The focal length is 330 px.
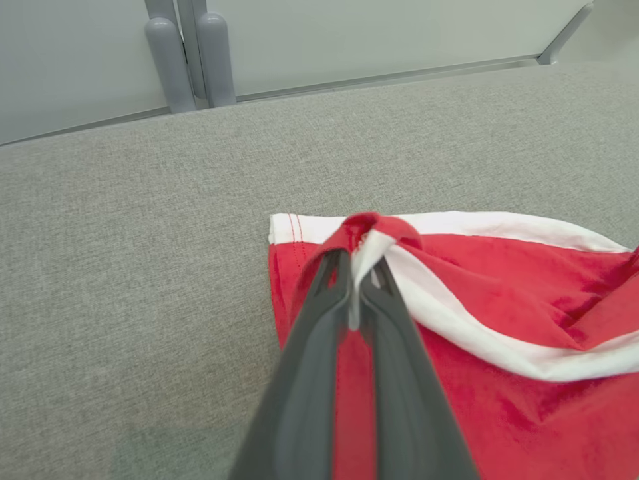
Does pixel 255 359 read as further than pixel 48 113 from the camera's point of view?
No

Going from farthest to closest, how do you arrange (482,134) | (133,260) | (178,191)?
(482,134)
(178,191)
(133,260)

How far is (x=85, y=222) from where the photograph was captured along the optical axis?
188 millimetres

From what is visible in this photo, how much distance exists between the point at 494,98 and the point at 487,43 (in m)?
0.600

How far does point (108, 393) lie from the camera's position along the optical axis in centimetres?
15.5

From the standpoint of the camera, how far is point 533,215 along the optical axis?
9.57 inches

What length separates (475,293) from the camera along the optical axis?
0.183 meters

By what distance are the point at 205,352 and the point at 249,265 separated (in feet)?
0.164

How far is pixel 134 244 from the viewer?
0.186 meters

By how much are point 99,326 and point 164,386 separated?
0.044 metres

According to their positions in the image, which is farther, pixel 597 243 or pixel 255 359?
pixel 597 243

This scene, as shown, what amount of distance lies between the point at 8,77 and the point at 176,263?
44.7 cm

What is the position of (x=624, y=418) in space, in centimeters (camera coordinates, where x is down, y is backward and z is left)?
(10.5, -17.2, -17.7)

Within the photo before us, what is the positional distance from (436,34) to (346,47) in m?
0.219

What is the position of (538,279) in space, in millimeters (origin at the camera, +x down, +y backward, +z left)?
(27, -212, -151)

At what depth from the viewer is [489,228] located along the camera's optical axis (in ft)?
0.734

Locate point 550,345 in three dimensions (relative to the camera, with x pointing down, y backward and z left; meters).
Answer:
(0.061, -0.176, -0.132)

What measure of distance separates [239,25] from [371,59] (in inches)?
11.11

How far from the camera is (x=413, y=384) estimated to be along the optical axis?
6.1cm

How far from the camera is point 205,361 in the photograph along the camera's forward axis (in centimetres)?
16.6

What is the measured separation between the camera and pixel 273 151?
233 mm

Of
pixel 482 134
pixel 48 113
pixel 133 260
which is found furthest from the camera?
pixel 48 113

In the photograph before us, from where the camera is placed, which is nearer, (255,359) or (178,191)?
(255,359)
